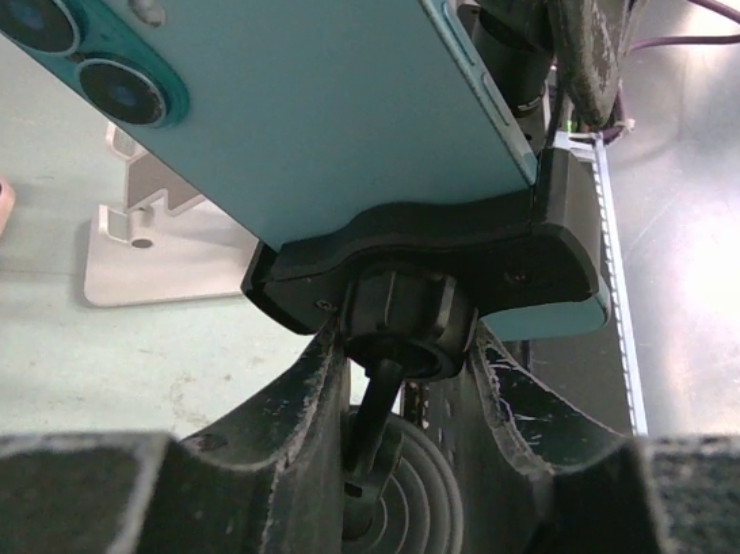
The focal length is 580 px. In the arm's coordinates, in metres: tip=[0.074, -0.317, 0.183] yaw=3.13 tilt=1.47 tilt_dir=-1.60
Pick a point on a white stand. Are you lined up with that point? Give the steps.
White stand: at (171, 249)
Going straight down, the gripper lands at: (412, 327)
Error right in the picture ~ -0.121 m
Error up in the picture ~ 0.126 m
Picture right, in the arm's axes = (cos(yaw), sin(yaw)) = (cos(3.13), sin(3.13)) = (-1.000, 0.012)
Picture up, in the arm's axes = (-sin(yaw), cos(yaw)) = (-0.012, -1.000)
Move = error right * picture right + error up * picture up = -0.121 * (-1.000, 0.012) + 0.126 * (-0.012, -1.000) = (0.119, -0.127) m
New position = tip + move = (0.074, -0.317) + (0.119, -0.127) = (0.193, -0.444) m
Length of the move = sqrt(0.119**2 + (-0.127)**2) = 0.174 m
Lined up (within 0.02 m)? 0.174 >= 0.02, so no
